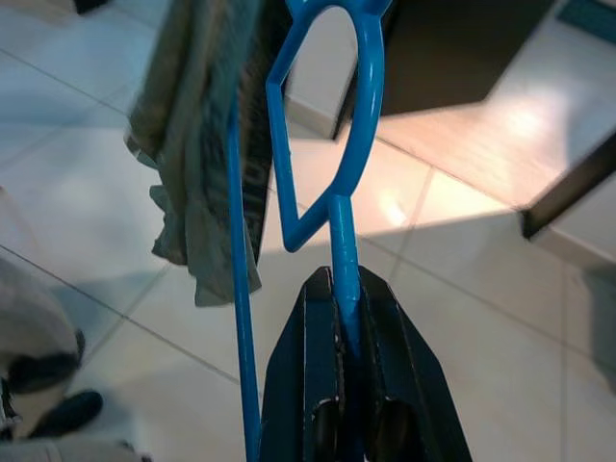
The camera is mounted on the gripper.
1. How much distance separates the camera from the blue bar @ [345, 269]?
Approx. 8.7 cm
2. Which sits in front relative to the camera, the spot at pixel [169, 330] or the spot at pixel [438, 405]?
The spot at pixel [438, 405]
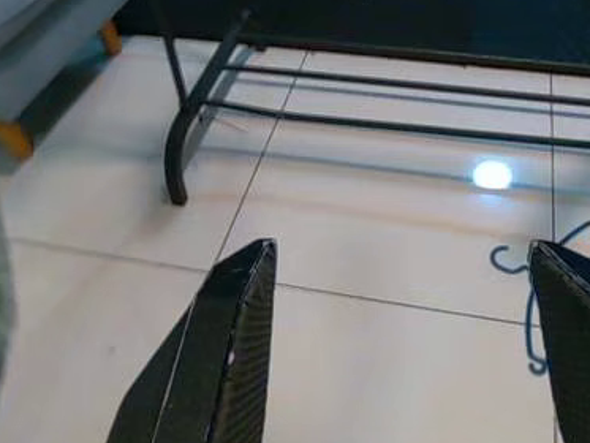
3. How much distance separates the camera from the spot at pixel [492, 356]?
Approx. 89.7 cm
